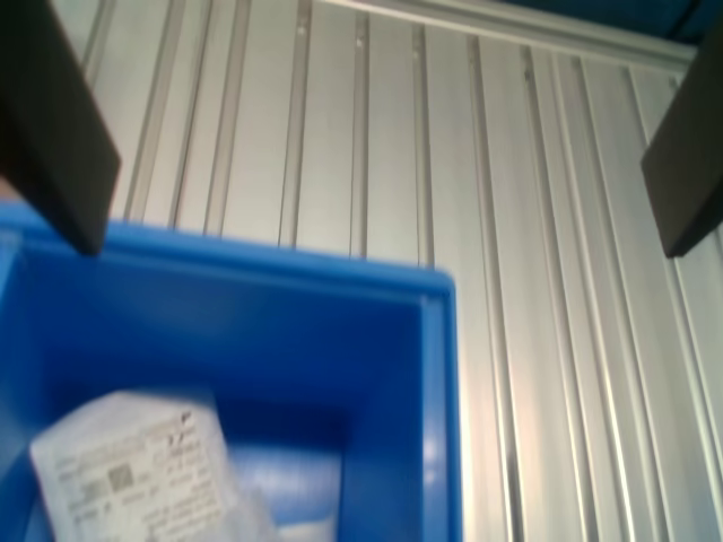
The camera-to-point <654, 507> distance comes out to 35.5 cm.
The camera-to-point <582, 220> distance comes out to 43.7 cm.
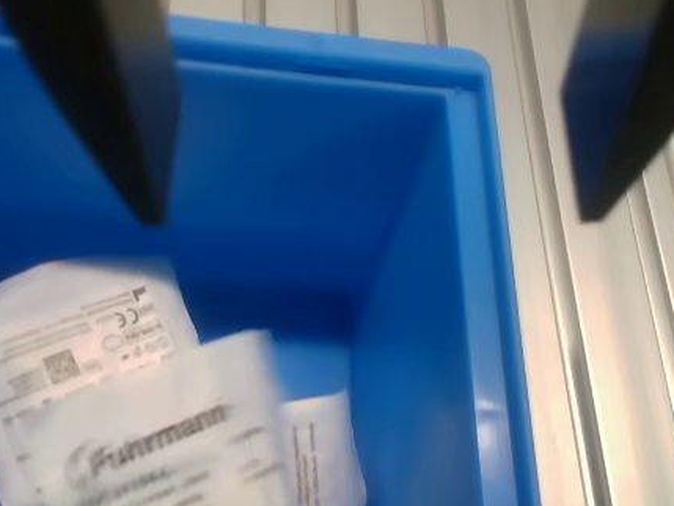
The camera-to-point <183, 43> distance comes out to 23.0 cm.
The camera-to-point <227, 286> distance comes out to 33.3 cm.
